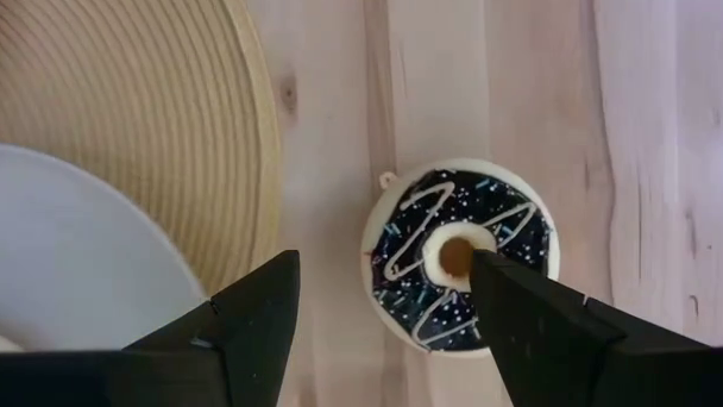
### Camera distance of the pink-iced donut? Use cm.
This image doesn't seem to have a pink-iced donut in it.

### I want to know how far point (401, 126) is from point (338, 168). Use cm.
3.5cm

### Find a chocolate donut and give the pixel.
(460, 257)

